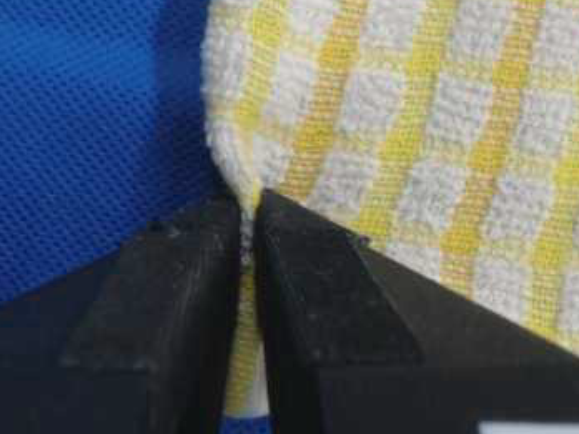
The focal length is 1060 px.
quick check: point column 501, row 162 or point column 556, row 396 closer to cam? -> point column 556, row 396
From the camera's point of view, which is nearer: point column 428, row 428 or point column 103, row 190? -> point column 428, row 428
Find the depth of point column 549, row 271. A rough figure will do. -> 16 cm
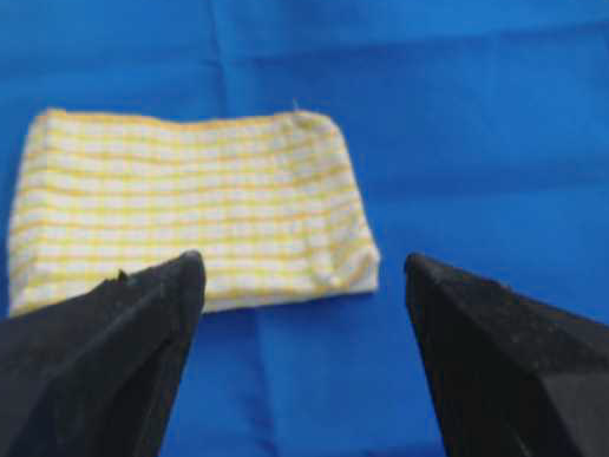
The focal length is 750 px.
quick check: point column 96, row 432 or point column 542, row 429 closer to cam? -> point column 542, row 429
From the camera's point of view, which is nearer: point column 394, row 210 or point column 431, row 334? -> point column 431, row 334
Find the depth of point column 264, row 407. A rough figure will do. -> 34 cm
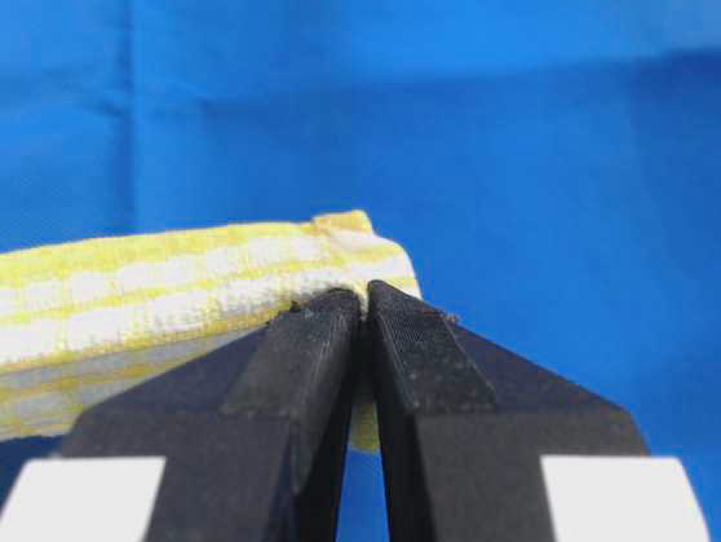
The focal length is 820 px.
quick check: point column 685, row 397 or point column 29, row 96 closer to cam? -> point column 685, row 397
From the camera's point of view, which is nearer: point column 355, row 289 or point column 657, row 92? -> point column 355, row 289
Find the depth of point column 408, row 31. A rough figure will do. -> 30 cm
